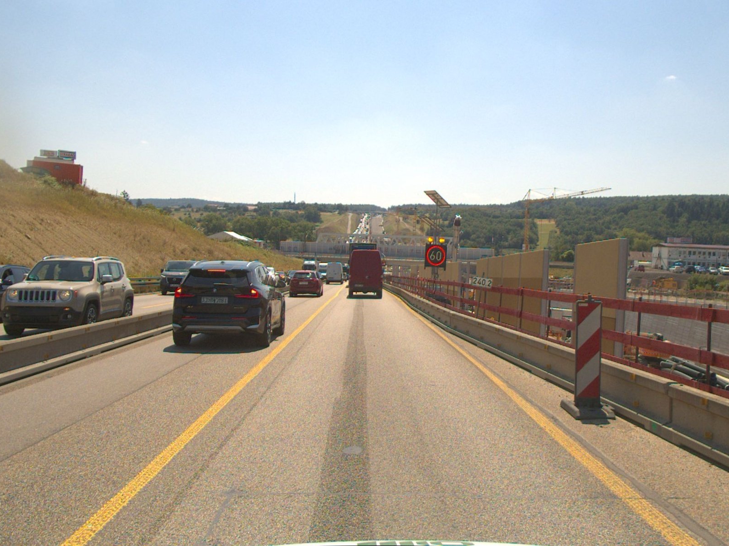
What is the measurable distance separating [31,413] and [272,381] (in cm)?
317

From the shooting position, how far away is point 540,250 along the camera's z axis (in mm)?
34357

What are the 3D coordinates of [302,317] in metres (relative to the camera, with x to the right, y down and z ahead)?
(-1.95, 1.36, 23.31)

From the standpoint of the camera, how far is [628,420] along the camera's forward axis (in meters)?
7.67

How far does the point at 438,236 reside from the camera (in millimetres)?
47060

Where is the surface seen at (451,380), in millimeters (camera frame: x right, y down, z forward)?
(1231, 1451, 10419)

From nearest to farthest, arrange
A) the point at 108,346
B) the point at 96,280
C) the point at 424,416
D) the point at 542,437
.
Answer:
1. the point at 542,437
2. the point at 424,416
3. the point at 108,346
4. the point at 96,280

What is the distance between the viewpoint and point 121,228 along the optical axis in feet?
236

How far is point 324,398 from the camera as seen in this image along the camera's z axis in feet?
28.7

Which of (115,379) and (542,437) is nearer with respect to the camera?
(542,437)

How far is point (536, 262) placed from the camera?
3511cm

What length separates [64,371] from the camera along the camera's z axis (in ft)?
35.6

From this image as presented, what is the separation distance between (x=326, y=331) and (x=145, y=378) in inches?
324

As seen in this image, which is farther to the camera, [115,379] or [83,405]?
[115,379]

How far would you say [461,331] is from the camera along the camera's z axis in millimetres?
17317

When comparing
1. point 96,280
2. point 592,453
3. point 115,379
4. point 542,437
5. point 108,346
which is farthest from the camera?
point 96,280

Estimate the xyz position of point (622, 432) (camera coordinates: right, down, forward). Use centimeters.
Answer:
(258, 153, 734)

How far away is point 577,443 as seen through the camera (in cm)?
665

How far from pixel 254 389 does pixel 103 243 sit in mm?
53790

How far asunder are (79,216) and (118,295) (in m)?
48.7

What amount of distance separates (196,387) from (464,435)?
13.2ft

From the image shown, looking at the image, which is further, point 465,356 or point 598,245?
point 598,245

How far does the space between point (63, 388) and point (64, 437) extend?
9.63 feet
